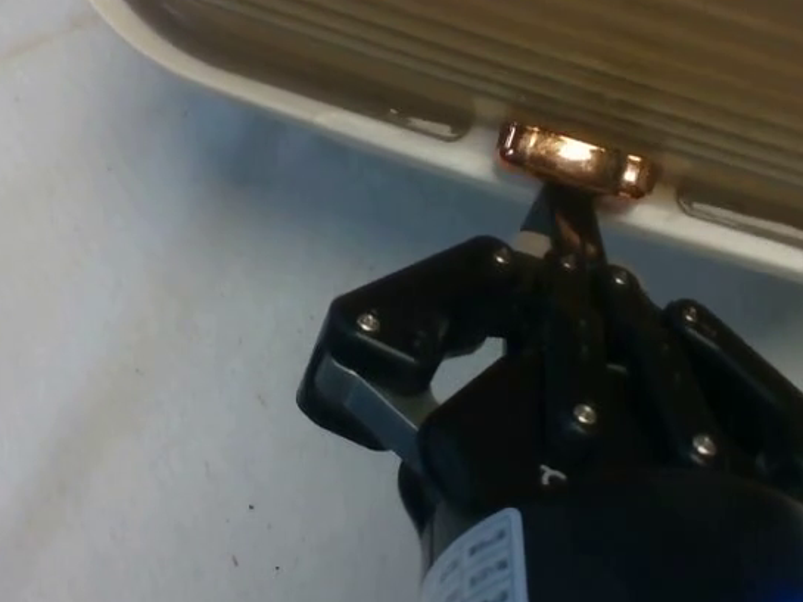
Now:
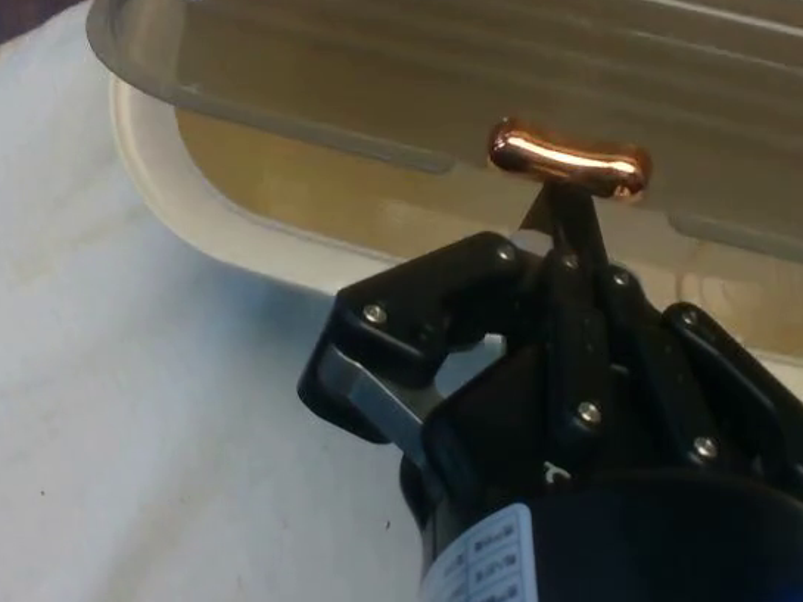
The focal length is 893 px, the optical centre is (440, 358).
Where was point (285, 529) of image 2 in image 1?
[262, 409]
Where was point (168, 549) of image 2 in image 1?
[123, 428]
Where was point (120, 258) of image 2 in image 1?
[62, 74]
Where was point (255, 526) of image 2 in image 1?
[227, 404]
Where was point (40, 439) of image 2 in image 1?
out of view
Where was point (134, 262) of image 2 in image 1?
[80, 81]
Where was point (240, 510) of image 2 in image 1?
[209, 385]
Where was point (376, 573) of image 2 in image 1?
[368, 462]
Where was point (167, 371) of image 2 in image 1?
[121, 217]
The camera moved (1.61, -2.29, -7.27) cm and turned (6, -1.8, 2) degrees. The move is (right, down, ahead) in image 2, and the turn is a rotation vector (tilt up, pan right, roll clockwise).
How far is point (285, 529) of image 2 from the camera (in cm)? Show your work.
Match in image 1: (262, 409)
Lens distortion: small
Corrected for the turn = (262, 409) rotated by (-6, 1.8, -2) degrees = (293, 509)
Disparity in y = 509 - 529 = -20 px
Pixels from centre = 509 - 358 = 151 px
Depth = (focal length · move down - pixels from centre · move ahead) / disparity = (893 · (-2.29) - 151 · (-7.27)) / (-20) = (-2044.97 - (-1097.77)) / (-20) = -947.2 / (-20) = 47.4 cm
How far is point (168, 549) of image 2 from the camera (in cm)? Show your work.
Match in image 1: (123, 428)
Lens distortion: small
Corrected for the turn = (123, 428) rotated by (-6, 1.8, -2) degrees = (154, 533)
Disparity in y = 533 - 549 = -16 px
Pixels from centre = 533 - 358 = 175 px
Depth = (focal length · move down - pixels from centre · move ahead) / disparity = (893 · (-2.29) - 175 · (-7.27)) / (-16) = (-2044.97 - (-1272.25)) / (-16) = -772.72 / (-16) = 48.3 cm
